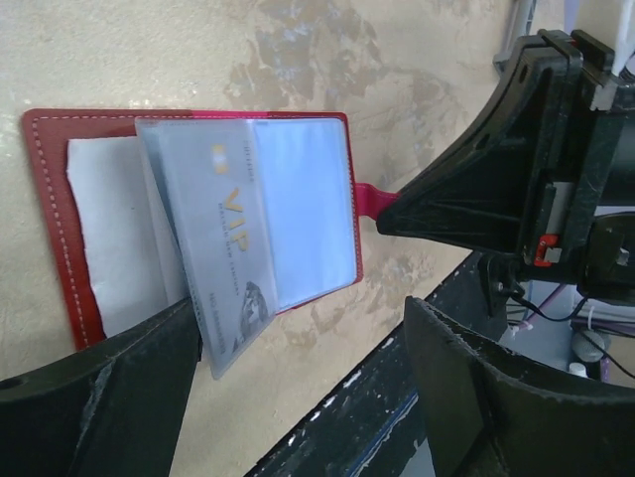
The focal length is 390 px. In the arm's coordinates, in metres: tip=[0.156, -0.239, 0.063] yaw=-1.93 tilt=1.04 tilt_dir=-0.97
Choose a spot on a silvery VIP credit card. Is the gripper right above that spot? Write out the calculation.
Silvery VIP credit card: at (208, 156)
Where the gripper would land: (254, 294)
Error right in the picture ≈ -0.025 m
Error up in the picture ≈ 0.056 m
Picture right, in the arm's axes = (cos(yaw), sin(yaw)) = (cos(-1.93), sin(-1.93)) = (-0.352, -0.936)
Picture up, in the arm's axes = (-sin(yaw), cos(yaw)) = (0.936, -0.352)
Move = error right · picture right + error up · picture up = -0.025 · (-0.352, -0.936) + 0.056 · (0.936, -0.352) = (0.061, 0.004) m
Target = tip + move = (0.156, -0.239) + (0.061, 0.004) = (0.217, -0.235) m
Distance to move = √(0.061² + 0.004²) = 0.061 m
Lined up (within 0.02 m)? 0.061 ≥ 0.02, so no
